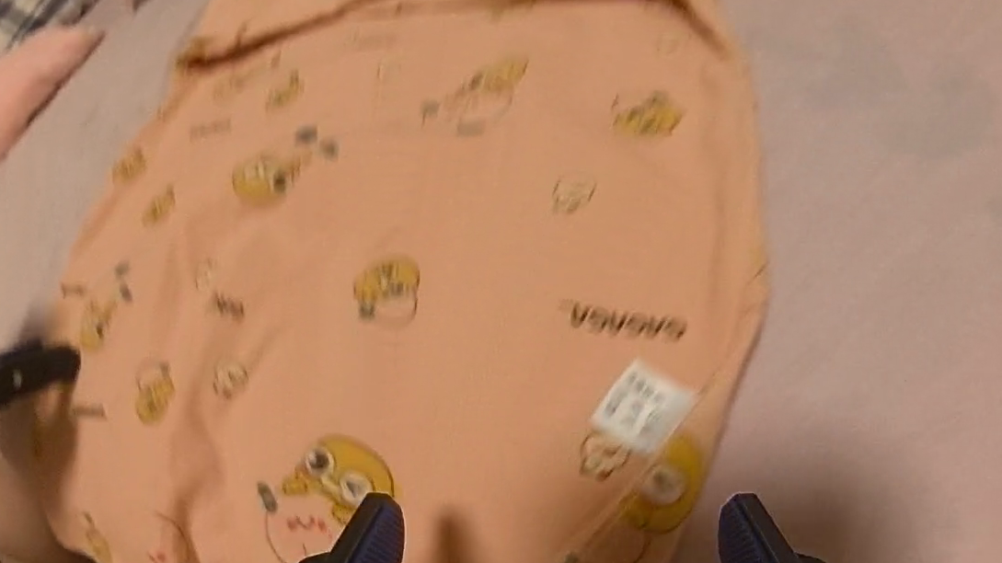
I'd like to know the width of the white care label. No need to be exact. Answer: approximately 0.02 m
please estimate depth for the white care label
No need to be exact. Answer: approximately 0.13 m
